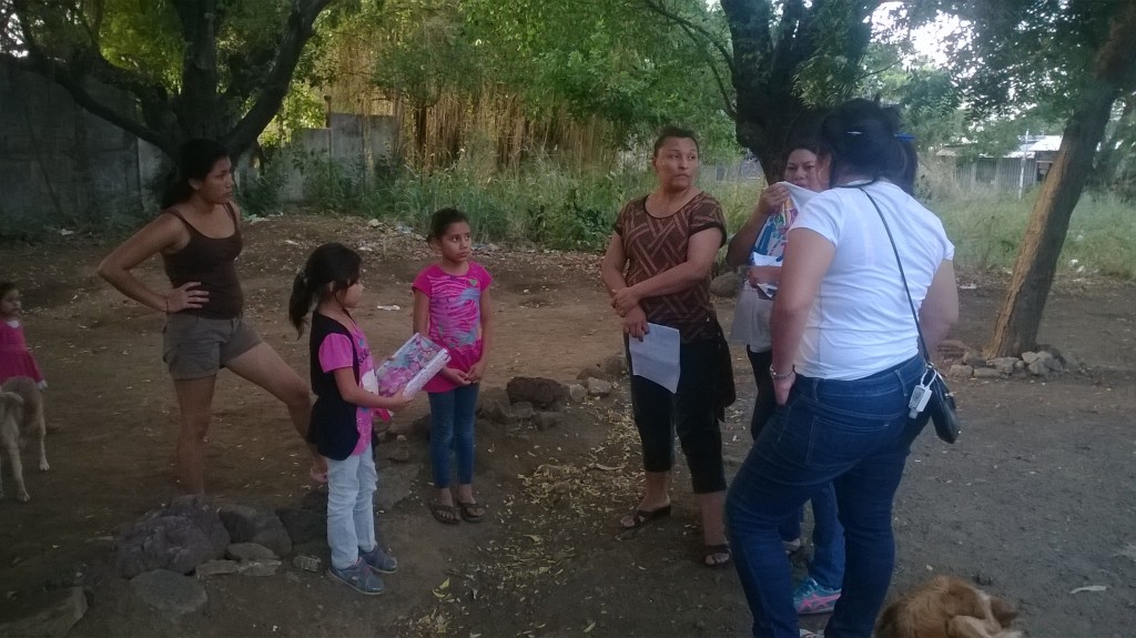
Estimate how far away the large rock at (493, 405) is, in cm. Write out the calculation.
Edge pixels: (493, 387), (493, 421)
Actual span: about 21.3 cm
Apparent span = 421 - 387 = 34 px
Focal length: about 930 px
Distance from the camera = focal length * actual span / apparent span = 930 * 21.3 / 34 = 582.6 cm
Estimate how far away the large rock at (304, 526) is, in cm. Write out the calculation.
Edge pixels: (277, 514), (325, 514)
Actual span: about 21.4 cm
Apparent span = 325 - 277 = 48 px
Distance from the camera = focal length * actual span / apparent span = 930 * 21.4 / 48 = 414.6 cm
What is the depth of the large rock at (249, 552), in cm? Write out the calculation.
Edge pixels: (226, 556), (278, 556)
Actual span: about 21.4 cm
Apparent span = 278 - 226 = 52 px
Distance from the camera = focal length * actual span / apparent span = 930 * 21.4 / 52 = 382.7 cm
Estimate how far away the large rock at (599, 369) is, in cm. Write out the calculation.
Edge pixels: (577, 379), (626, 360)
Actual span: about 40.1 cm
Apparent span = sqrt((626 - 577)^2 + (379 - 360)^2) = 53 px
Distance from the camera = focal length * actual span / apparent span = 930 * 40.1 / 53 = 703.6 cm
